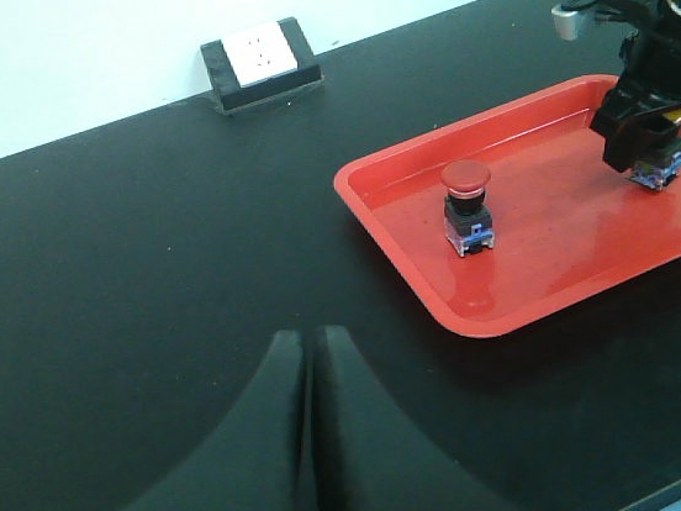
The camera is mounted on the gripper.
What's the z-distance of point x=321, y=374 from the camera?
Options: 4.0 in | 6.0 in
4.0 in
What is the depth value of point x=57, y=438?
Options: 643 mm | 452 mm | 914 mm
452 mm
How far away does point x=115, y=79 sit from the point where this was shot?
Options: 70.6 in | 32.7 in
32.7 in
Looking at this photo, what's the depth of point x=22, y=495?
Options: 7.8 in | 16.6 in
16.6 in
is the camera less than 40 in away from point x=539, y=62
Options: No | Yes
Yes
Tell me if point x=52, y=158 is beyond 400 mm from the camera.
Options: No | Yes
Yes
